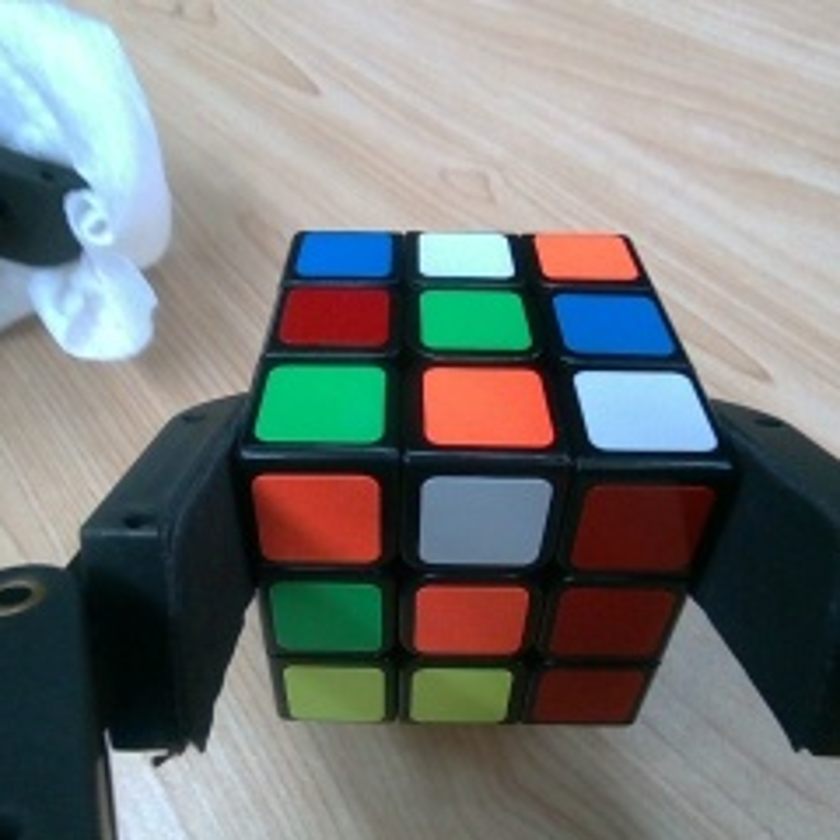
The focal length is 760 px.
Q1. I'm about to grab the puzzle cube. How wide is it in centimetres? Reply in plain English.
A1. It measures about 5.0 centimeters.

Q2. what's the real distance the puzzle cube at (484, 463) to the white wipe at (12, 71)
(in centimetres) Reply in plain English.
A2. Around 13.9 centimeters, point to point.

Q3. Seen from the camera, which is farther off, the white wipe or the puzzle cube? Reply in plain English.
A3. The white wipe, it's more distant.

